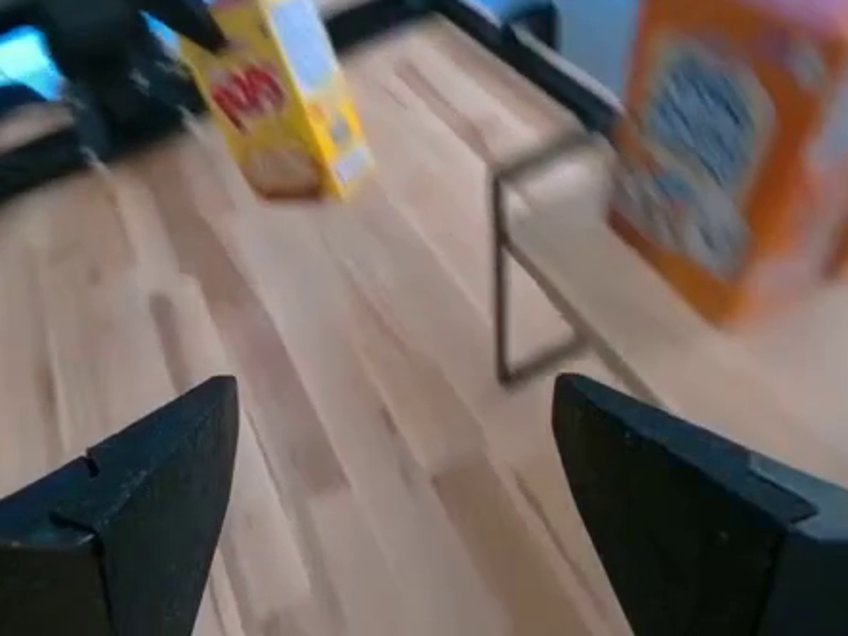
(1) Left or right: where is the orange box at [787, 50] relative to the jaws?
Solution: right
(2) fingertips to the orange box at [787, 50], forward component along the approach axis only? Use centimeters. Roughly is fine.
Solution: 8
